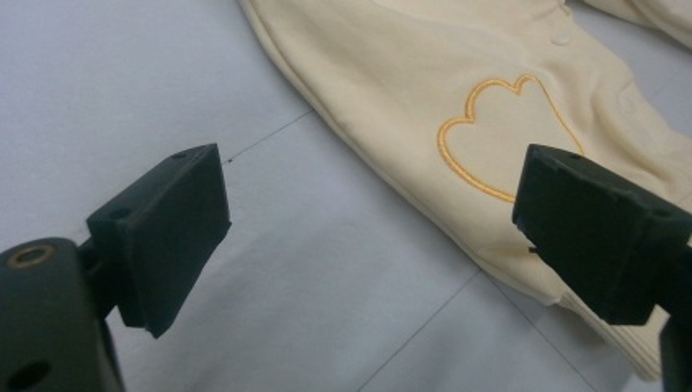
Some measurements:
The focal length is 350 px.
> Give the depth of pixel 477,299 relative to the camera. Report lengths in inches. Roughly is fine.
approx. 5 in
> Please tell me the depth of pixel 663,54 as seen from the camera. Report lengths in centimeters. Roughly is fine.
approx. 19 cm
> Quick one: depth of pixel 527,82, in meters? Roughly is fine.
approx. 0.15 m
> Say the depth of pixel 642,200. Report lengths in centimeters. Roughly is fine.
approx. 6 cm
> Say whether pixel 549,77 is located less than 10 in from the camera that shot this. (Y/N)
Y
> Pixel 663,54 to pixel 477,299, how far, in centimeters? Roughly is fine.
approx. 18 cm
